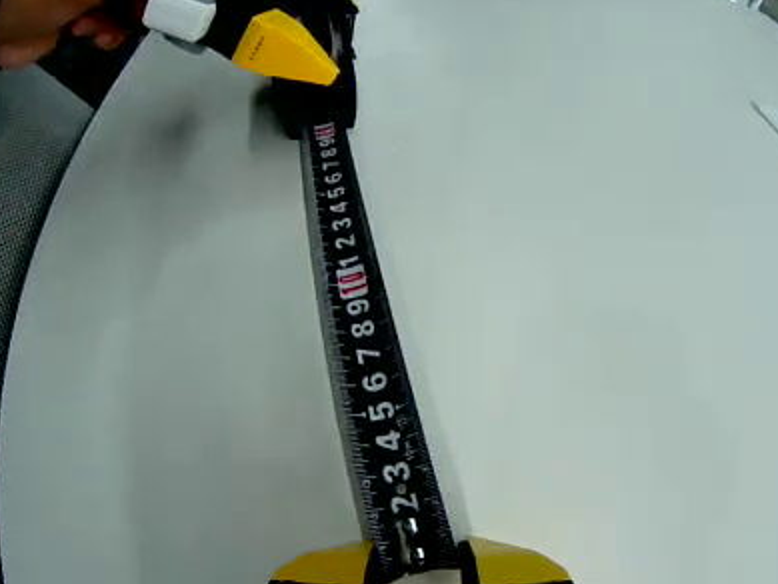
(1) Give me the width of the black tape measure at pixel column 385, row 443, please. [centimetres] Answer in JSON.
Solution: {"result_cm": 2.4}
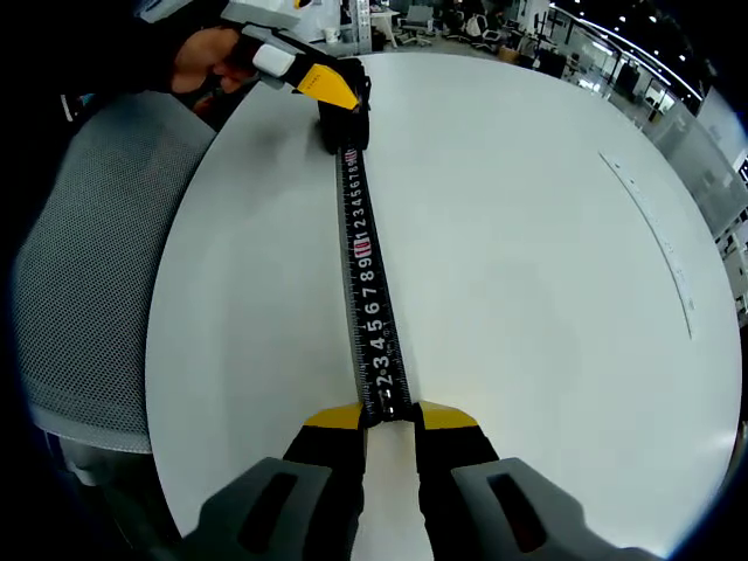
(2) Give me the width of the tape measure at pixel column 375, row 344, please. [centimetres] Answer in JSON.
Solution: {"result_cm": 2.3}
